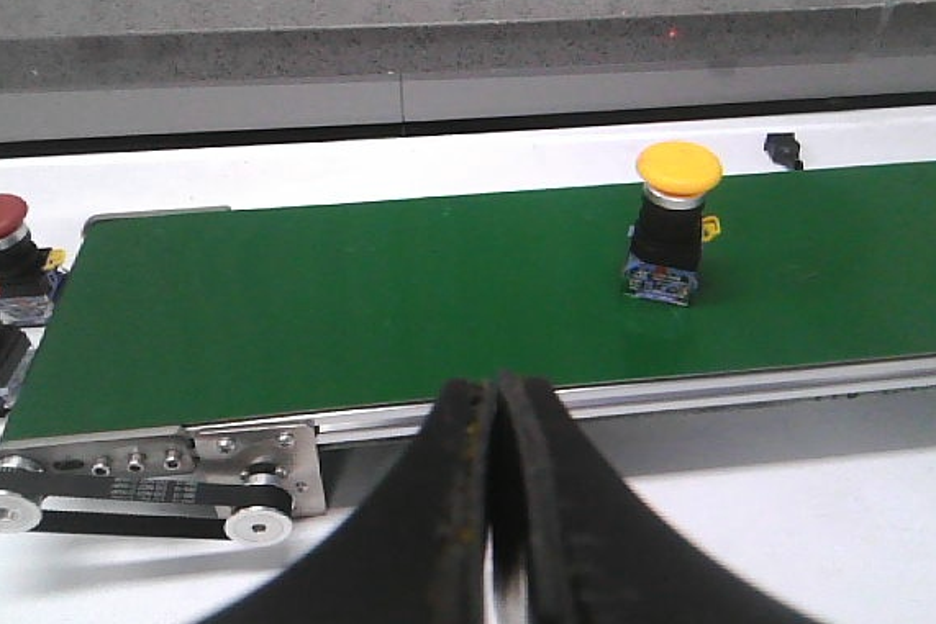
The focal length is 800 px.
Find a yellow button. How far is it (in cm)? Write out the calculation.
Location: (684, 169)
Edge pixels: (638, 169), (722, 169)
Apparent span = 722 - 638 = 84 px
Physical span ~ 3.6 cm
Depth = focal length * physical span / apparent span = 800 * 3.6 / 84 = 34.3 cm
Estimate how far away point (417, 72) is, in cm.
60.9
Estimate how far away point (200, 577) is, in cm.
36.0
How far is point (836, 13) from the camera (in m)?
0.607
